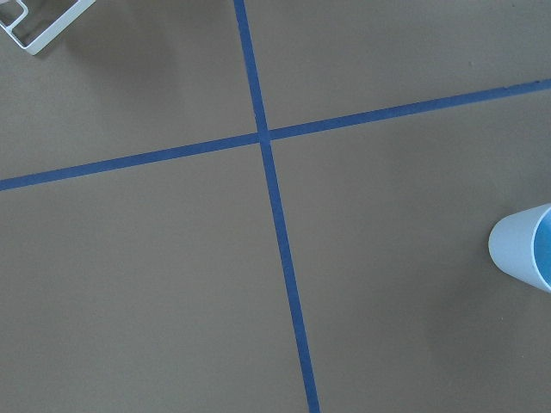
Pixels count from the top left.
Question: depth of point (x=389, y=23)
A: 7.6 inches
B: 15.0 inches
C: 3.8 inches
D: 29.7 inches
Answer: B

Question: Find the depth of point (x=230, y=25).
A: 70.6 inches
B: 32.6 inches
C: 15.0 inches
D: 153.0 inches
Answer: C

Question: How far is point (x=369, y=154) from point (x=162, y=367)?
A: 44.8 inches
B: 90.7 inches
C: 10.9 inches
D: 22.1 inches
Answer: C

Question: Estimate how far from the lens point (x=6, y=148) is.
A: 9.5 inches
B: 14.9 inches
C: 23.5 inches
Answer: B

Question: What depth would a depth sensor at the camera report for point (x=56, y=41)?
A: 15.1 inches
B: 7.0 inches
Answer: A

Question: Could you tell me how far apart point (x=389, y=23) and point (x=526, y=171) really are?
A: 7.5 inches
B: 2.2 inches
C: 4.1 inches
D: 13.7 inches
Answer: A

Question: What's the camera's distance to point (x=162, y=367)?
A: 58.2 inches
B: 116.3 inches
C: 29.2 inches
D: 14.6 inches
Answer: D

